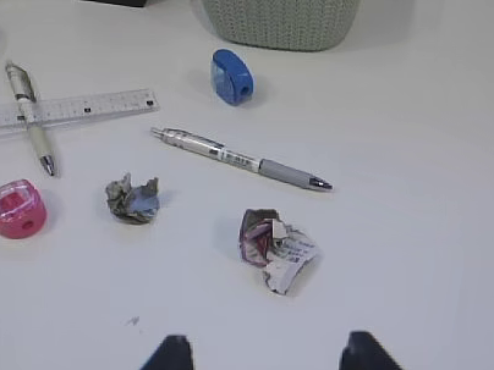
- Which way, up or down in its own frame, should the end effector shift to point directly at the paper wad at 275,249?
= down
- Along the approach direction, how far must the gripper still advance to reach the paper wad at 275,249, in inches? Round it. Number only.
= 10
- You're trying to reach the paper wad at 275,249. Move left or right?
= right
